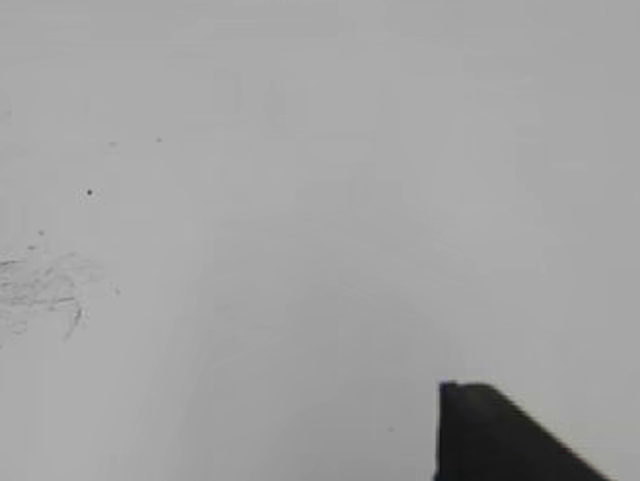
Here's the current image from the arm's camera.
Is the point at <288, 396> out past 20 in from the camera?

no

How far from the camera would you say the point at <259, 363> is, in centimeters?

39.0 cm

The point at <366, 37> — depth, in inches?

20.3 in

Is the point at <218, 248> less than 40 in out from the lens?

yes

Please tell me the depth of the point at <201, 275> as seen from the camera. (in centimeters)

41.1 cm

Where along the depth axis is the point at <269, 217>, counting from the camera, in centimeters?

43.5 cm

